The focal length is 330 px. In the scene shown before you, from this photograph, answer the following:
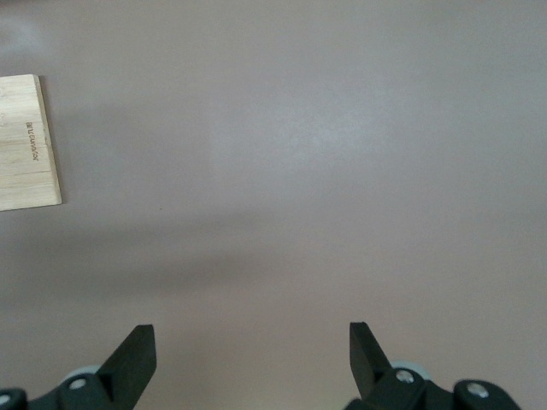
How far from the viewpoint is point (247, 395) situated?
0.686 m

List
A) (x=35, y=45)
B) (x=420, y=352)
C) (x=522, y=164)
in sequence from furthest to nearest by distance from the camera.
(x=420, y=352), (x=522, y=164), (x=35, y=45)

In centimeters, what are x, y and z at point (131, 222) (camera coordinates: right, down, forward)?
(-27.9, 3.1, 63.7)

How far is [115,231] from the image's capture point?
0.639 metres

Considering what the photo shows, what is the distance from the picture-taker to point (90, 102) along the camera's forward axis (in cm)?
60.8

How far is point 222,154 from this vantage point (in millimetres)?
624

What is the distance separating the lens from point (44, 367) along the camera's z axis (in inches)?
26.40

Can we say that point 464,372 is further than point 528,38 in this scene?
Yes

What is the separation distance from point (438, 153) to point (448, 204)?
0.102m

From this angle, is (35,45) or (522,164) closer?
(35,45)

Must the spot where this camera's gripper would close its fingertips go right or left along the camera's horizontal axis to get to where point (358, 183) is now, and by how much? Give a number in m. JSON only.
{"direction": "right", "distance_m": 0.170}

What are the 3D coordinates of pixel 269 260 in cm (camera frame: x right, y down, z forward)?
(-1.1, 10.7, 65.1)

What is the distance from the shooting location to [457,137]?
626 mm

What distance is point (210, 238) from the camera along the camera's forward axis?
64.4cm

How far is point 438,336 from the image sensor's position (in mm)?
677

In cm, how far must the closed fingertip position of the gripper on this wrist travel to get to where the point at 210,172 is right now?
49.3

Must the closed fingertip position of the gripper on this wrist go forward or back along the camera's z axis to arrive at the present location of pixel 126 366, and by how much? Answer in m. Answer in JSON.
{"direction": "back", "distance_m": 0.044}

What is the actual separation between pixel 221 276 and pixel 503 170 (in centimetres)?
58.7

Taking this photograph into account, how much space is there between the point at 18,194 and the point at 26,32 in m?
0.294

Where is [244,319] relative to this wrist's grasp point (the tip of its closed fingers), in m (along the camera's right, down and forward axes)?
(-0.051, 0.169, 0.502)

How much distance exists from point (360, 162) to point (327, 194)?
0.282 ft

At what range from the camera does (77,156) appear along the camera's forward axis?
24.40 inches

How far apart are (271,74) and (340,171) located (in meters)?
0.221

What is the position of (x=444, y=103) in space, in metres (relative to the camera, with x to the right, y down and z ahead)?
(0.317, -0.193, 0.618)

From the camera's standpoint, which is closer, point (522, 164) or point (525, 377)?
point (522, 164)

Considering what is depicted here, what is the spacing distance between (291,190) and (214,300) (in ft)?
0.881

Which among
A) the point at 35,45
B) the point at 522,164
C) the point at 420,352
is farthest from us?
the point at 420,352
